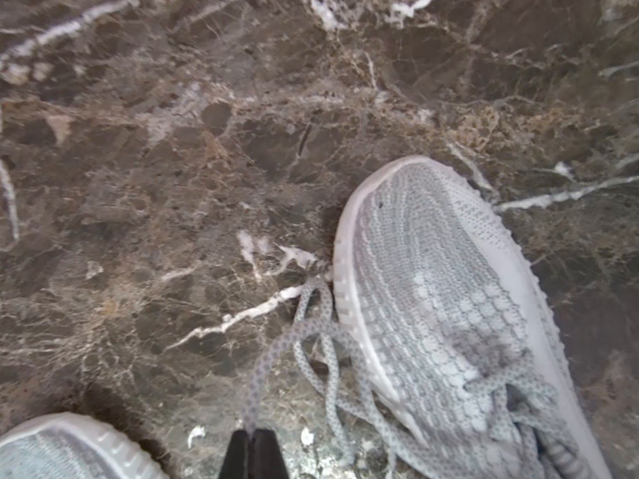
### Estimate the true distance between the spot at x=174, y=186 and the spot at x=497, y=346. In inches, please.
6.7 in

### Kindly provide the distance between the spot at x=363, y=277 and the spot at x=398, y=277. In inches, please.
0.6 in

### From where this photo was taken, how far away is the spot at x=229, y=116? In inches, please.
6.9 in

